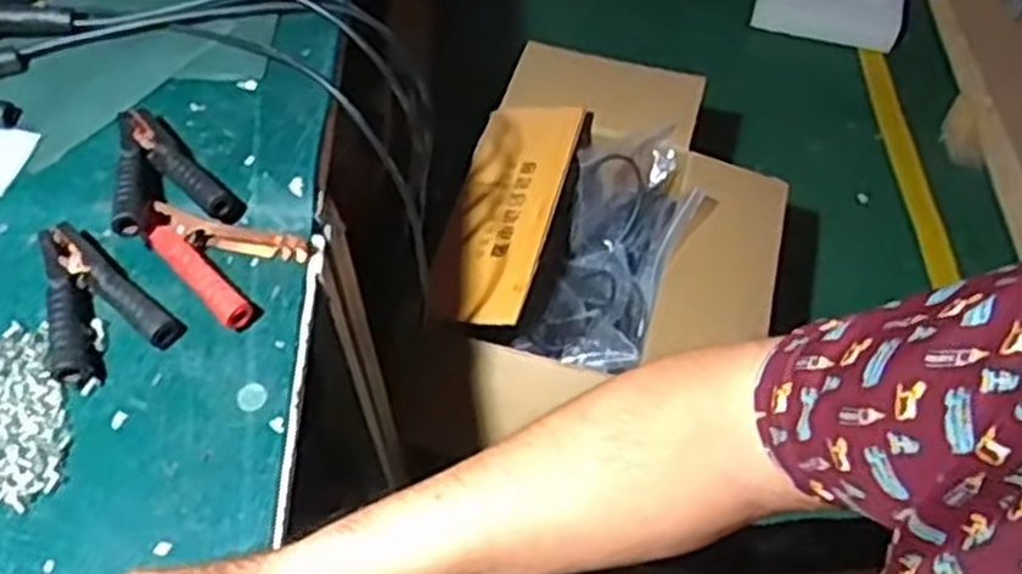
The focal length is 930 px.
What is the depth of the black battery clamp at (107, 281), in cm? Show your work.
Edges: (77, 230), (77, 388)
Actual size ≈ 11.8 cm
Size in pixels = 388 − 230 = 158 px
Depth = focal length × actual size ÷ size in pixels = 930 × 11.8 ÷ 158 = 69.5 cm
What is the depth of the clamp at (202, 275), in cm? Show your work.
Edges: (149, 218), (308, 259)
Actual size ≈ 12.6 cm
Size in pixels = √((308 − 149)² + (259 − 218)²) = 164 px
Depth = focal length × actual size ÷ size in pixels = 930 × 12.6 ÷ 164 = 71.5 cm
